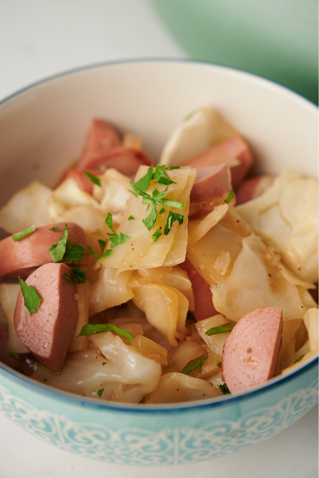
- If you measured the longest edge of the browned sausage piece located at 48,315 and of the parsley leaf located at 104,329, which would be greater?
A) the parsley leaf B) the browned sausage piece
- B
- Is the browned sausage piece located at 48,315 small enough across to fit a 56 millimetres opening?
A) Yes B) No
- A
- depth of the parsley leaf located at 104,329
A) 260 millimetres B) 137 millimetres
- A
